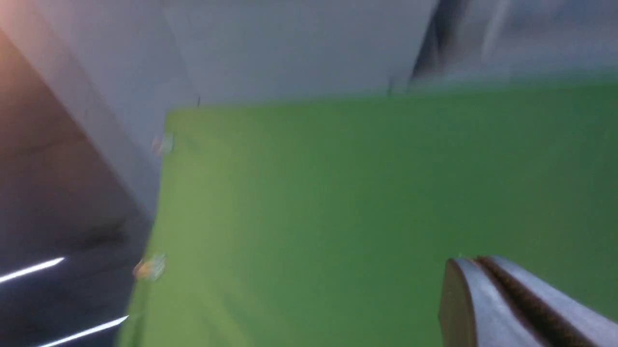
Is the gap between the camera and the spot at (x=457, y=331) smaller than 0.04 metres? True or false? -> False.
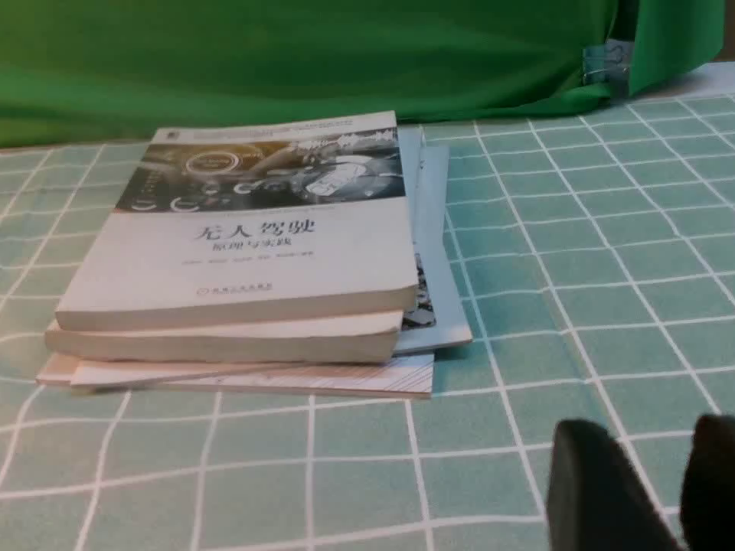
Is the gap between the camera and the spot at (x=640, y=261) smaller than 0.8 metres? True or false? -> True.
